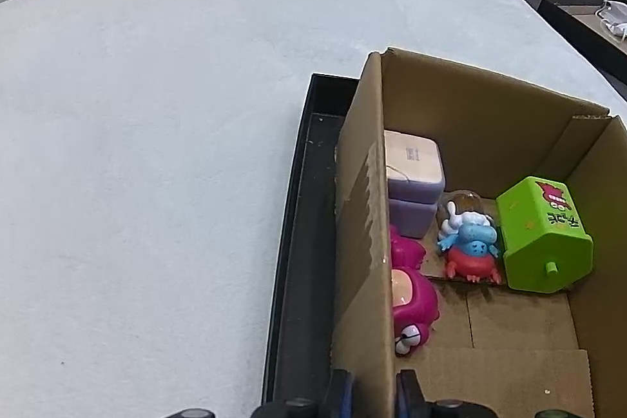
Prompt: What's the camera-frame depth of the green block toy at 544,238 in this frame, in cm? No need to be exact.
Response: 25 centimeters.

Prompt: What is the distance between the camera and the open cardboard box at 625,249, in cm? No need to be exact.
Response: 24 centimeters.

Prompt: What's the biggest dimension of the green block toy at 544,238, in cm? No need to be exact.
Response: 7 centimeters.

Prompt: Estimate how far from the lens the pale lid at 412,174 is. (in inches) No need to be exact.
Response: 10 inches.

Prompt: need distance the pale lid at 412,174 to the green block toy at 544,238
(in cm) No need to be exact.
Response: 8 centimeters.

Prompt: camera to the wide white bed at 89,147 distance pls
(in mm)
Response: 276 millimeters.

